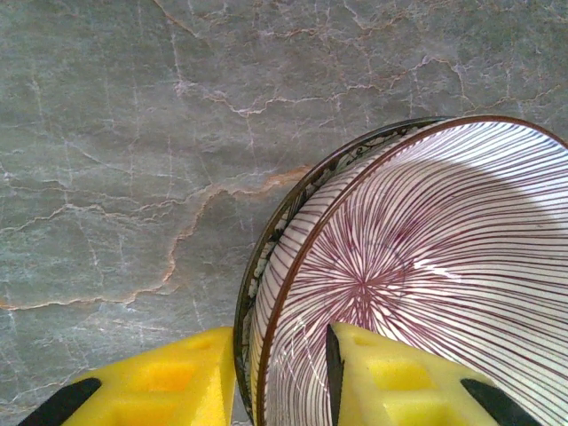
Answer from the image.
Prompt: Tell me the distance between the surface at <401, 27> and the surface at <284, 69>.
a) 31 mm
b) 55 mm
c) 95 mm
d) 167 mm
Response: b) 55 mm

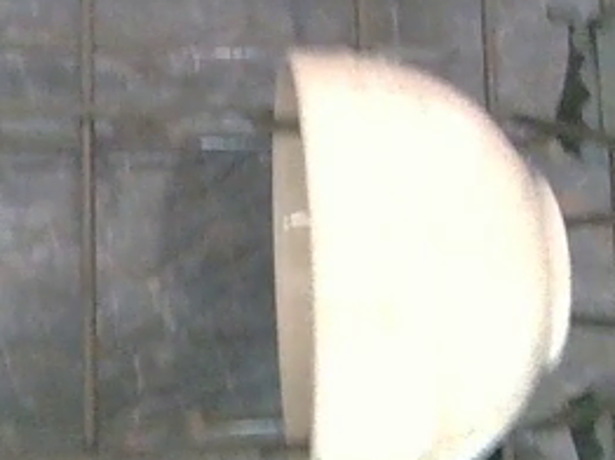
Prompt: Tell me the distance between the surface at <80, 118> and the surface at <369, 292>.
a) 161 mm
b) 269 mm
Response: a) 161 mm

